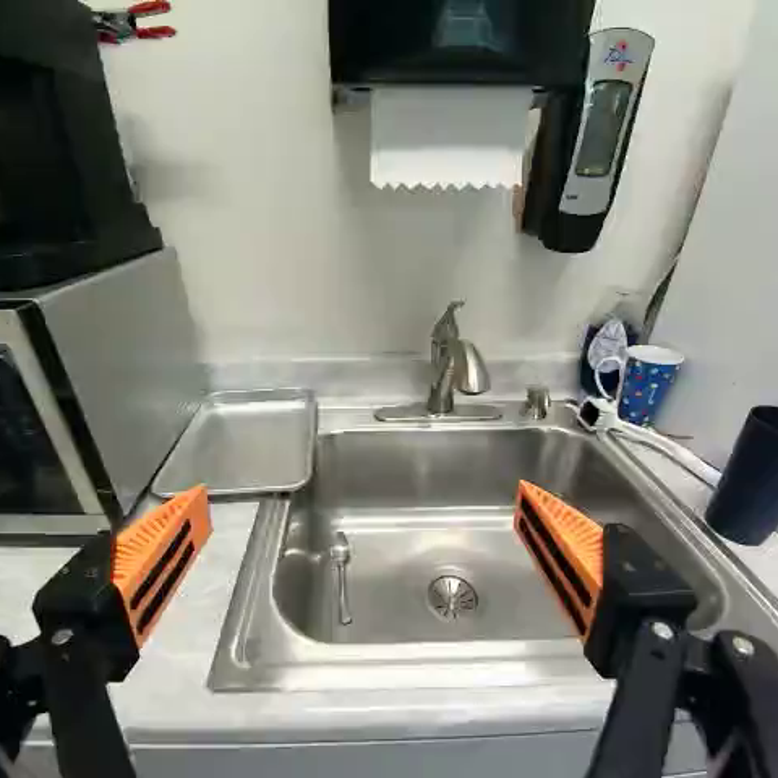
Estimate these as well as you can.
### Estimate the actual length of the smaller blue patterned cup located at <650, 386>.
I make the smaller blue patterned cup located at <650, 386> about 15.0 cm.

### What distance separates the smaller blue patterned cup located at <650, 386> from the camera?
Roughly 68.8 cm from the viewpoint.

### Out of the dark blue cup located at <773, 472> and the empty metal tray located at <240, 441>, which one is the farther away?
The empty metal tray lies farther out.

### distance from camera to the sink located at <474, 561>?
73.8 cm.

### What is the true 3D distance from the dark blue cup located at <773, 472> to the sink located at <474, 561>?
My estimate is 45.5 cm.

